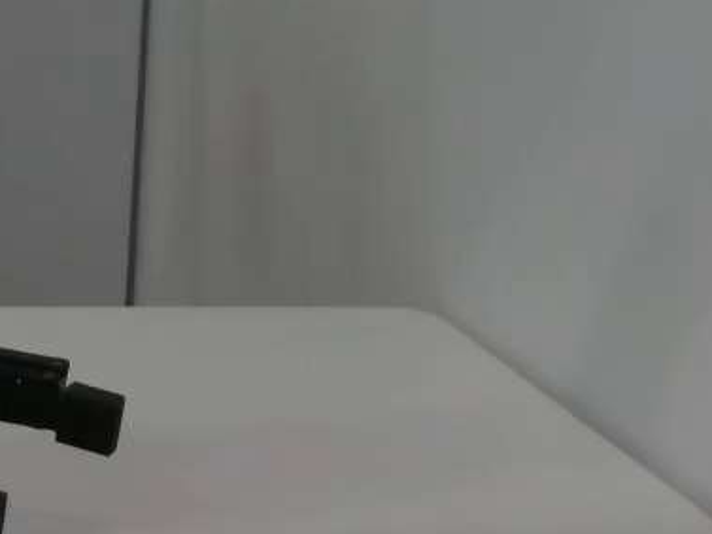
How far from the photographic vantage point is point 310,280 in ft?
3.111

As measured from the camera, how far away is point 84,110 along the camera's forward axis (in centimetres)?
121.0

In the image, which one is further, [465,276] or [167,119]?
[167,119]

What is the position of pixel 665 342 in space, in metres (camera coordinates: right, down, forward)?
(0.162, 0.040, 0.589)

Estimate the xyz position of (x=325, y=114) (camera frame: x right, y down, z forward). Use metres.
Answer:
(-0.024, -0.121, 0.912)

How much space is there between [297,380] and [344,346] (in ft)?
0.224

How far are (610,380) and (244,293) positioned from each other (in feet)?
1.631

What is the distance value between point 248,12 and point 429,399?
50.1cm

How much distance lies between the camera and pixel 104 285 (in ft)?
4.202

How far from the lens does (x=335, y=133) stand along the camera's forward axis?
0.901 meters

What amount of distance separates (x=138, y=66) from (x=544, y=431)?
0.741m

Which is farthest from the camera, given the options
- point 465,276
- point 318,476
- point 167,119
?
point 167,119

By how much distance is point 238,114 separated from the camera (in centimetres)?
105.7

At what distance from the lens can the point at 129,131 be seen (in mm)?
1238

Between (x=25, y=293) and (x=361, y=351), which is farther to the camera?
(x=25, y=293)

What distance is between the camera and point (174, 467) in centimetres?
54.0

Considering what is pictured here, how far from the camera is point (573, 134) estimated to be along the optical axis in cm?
65.2

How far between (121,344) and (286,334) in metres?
0.102

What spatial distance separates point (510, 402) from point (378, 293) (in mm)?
213

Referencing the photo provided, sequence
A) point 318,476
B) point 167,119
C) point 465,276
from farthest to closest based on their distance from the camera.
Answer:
point 167,119, point 465,276, point 318,476

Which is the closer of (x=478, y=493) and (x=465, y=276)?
(x=478, y=493)

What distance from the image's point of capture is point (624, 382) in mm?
620

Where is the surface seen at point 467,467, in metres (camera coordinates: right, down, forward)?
(0.056, 0.101, 0.575)
